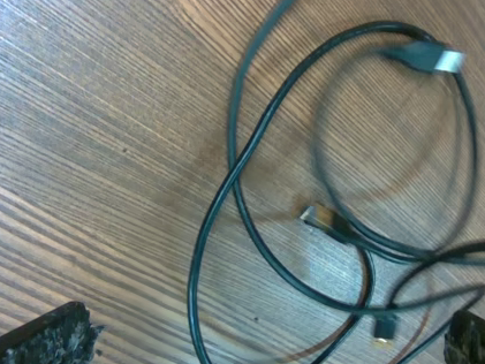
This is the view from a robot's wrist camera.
At what distance from the camera does the plug at (425, 55) appear? Roughly is fine. Tell me briefly.
Looking through the camera, the plug at (425, 55) is about 26cm away.
the plug at (425, 55) how wide
Roughly is fine. Tell me briefly.
The plug at (425, 55) is roughly 2cm across.
